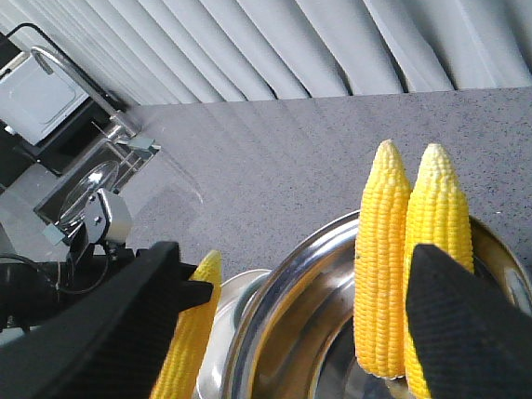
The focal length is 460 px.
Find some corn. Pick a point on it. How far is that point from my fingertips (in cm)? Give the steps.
Where the fingertips would meet: pixel (299, 277), depth ≈ 12.0 cm
Corn: pixel (381, 232), depth ≈ 34.3 cm
Ahead = object depth - fingertip depth = 34.3 - 12.0 = 22.3 cm
Right of the fingertips ≈ 6.1 cm
Down from the fingertips ≈ 2.2 cm
Total distance = sqrt(ahead^2 + right^2 + down^2) = sqrt(22.3^2 + 6.1^2 + 2.2^2) = 23.2 cm
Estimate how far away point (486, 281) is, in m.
0.310
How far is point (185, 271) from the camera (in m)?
0.367
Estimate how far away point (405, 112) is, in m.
0.725
